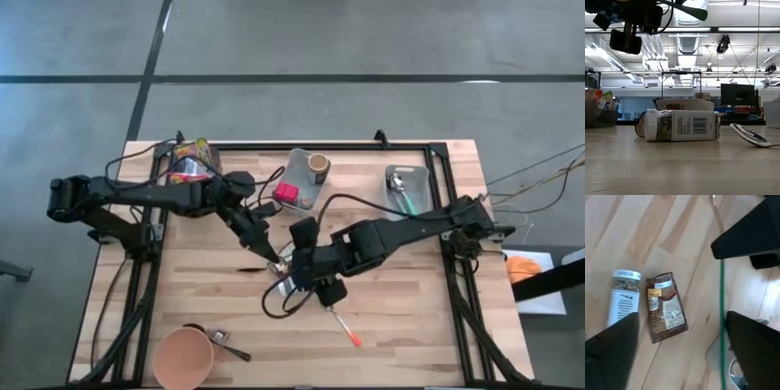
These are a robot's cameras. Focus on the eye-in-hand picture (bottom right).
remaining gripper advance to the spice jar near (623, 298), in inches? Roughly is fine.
6 inches
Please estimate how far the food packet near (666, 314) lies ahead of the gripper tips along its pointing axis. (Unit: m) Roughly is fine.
0.20 meters
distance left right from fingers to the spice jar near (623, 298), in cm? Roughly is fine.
Left 8 centimeters
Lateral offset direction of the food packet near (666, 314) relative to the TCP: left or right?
Left
